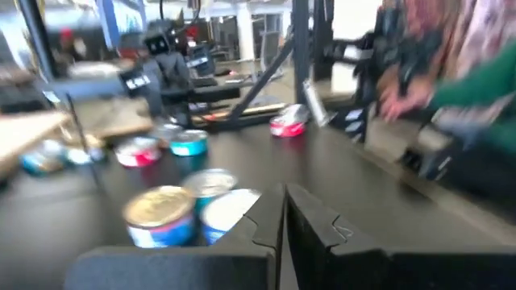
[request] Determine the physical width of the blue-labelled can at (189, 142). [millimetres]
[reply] 80
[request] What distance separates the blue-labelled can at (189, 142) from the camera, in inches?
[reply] 22.8
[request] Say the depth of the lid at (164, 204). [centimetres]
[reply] 34.2
